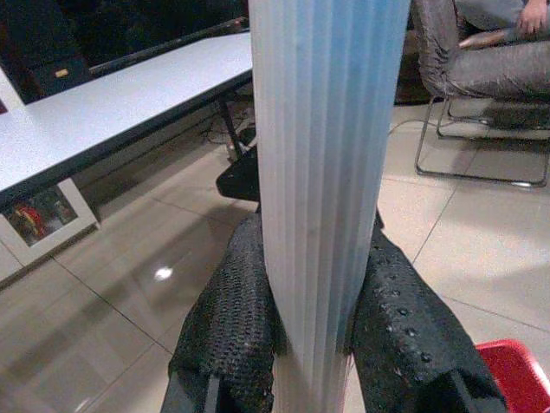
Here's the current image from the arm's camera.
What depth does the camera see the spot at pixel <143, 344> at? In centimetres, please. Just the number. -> 103.9
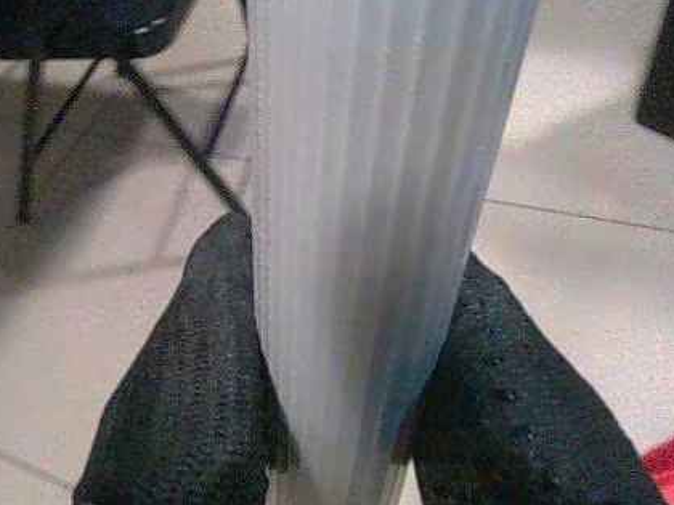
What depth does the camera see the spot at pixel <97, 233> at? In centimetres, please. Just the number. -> 95.8
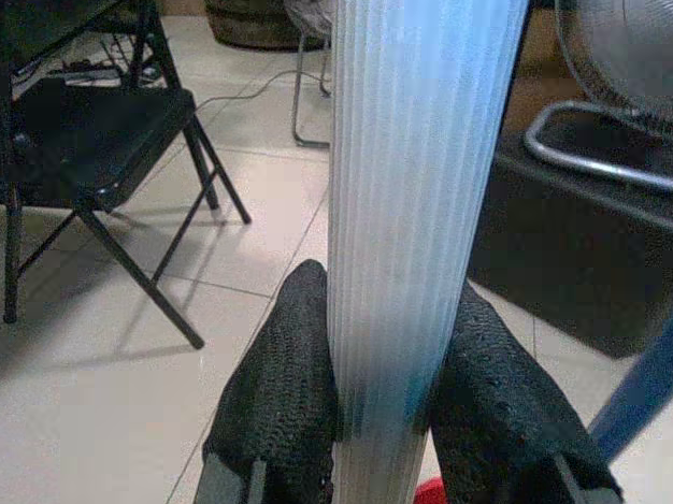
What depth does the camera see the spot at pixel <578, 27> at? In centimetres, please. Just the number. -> 64.3
